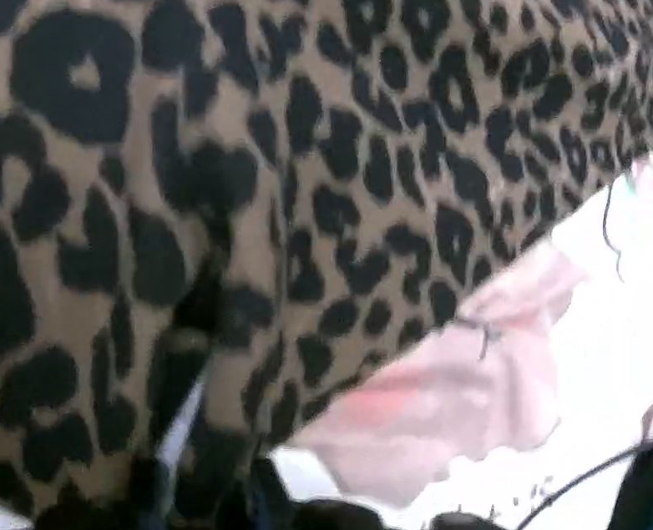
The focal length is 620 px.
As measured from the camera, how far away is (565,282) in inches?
11.23

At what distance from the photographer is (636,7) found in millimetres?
252

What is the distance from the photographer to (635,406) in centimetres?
37.2

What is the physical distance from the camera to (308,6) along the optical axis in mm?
133

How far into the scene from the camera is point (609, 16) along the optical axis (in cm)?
23.1

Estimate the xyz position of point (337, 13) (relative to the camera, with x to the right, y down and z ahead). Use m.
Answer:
(0.005, -0.060, 0.139)

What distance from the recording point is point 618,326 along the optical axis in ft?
1.104

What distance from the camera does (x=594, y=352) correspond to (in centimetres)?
32.1

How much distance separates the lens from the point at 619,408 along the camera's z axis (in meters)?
0.355

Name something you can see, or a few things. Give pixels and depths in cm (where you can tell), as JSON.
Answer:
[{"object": "leopard-print garment", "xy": [44, 78]}, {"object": "cream bedsheet", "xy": [570, 278], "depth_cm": 28.8}]
